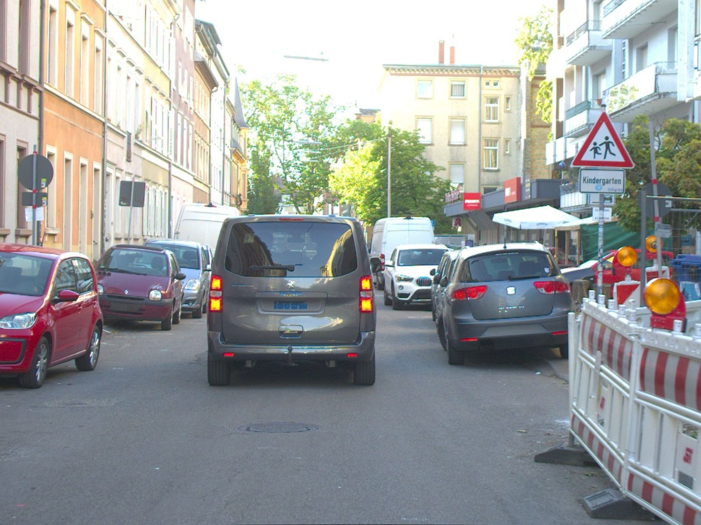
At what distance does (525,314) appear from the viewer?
1931 cm

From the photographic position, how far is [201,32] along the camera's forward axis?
73287 mm

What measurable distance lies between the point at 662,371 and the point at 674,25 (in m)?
39.0

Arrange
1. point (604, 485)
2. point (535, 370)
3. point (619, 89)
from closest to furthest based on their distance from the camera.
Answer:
point (604, 485)
point (535, 370)
point (619, 89)

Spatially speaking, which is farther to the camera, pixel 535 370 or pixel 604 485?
pixel 535 370

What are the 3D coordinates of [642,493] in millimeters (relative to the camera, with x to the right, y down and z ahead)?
(1653, 1302, 8510)

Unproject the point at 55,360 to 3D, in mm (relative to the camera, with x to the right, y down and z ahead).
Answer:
(-3215, 1060, 16345)

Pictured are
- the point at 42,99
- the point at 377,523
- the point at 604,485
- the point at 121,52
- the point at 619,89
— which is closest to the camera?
the point at 377,523

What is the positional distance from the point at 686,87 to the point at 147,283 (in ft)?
68.3

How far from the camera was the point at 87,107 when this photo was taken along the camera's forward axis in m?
38.9

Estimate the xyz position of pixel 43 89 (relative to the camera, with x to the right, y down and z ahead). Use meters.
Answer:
(-6.70, -3.75, 32.72)

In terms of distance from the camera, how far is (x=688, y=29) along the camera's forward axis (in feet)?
147

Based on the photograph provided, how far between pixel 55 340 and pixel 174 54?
44119mm

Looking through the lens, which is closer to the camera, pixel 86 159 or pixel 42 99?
pixel 42 99

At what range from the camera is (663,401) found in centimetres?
833

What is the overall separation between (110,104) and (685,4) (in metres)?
16.8

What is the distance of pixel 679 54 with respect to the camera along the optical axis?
4497cm

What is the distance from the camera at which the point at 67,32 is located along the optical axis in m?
36.2

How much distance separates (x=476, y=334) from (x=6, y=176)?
13525 mm

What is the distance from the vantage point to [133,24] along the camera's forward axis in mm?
47407

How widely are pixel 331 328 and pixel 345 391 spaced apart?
3.03 feet

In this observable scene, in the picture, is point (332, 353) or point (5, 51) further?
point (5, 51)

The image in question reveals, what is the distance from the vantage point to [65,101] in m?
35.8
